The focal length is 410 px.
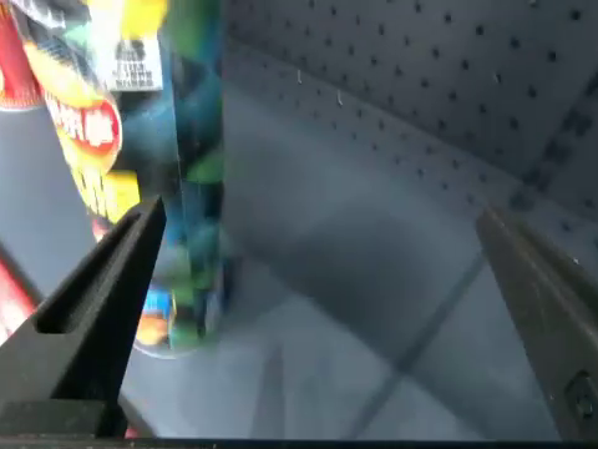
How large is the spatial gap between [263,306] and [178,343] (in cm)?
6.6

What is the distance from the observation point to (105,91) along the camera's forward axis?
0.438 feet

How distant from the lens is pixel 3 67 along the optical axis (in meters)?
0.372

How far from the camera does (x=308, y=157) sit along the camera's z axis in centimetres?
42.7

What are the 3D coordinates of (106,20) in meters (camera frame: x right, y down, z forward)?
(-0.057, -0.060, 0.119)

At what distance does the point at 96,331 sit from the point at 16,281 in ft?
0.902

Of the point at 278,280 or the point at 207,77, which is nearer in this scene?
the point at 207,77

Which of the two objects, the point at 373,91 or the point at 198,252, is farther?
the point at 373,91

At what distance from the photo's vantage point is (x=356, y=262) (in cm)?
33.7

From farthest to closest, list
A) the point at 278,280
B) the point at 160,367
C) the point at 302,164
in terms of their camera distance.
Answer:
the point at 302,164
the point at 278,280
the point at 160,367

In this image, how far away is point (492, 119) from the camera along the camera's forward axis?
0.313 metres

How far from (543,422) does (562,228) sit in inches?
5.39

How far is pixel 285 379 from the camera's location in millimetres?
261

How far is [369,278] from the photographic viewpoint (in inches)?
12.87

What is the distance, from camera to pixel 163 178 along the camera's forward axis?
16.5 cm

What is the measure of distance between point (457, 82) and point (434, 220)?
0.123 m

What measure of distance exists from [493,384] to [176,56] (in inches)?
10.79

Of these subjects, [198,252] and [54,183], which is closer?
[198,252]

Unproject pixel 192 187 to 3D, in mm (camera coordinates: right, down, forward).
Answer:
(-46, -16, 177)

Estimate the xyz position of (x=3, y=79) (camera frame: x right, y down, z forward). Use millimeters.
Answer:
(-278, -137, 379)

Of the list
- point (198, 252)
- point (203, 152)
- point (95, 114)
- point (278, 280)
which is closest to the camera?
point (95, 114)

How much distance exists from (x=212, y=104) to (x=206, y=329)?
0.163 m

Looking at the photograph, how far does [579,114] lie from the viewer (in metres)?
0.269
